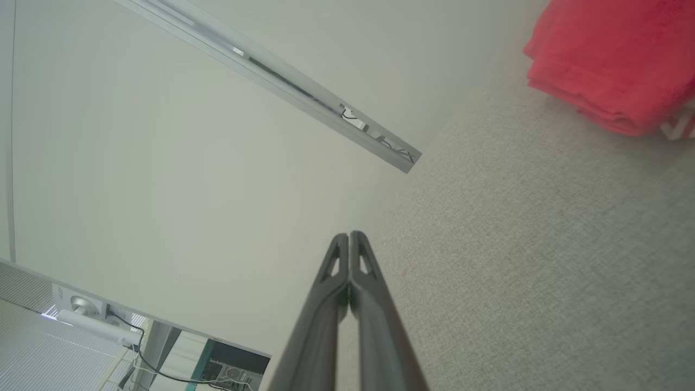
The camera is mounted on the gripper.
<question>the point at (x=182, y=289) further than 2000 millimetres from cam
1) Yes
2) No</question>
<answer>2</answer>
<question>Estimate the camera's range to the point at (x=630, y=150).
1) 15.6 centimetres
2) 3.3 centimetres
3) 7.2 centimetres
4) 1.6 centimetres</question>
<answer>1</answer>
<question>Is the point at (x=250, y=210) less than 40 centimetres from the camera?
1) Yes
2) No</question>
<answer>2</answer>
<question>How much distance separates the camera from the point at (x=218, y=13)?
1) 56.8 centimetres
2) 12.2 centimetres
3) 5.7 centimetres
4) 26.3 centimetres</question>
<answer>1</answer>
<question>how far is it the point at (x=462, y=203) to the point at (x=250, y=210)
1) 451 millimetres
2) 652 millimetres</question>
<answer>2</answer>
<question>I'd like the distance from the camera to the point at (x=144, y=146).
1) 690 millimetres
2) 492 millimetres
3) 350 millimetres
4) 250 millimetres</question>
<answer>1</answer>
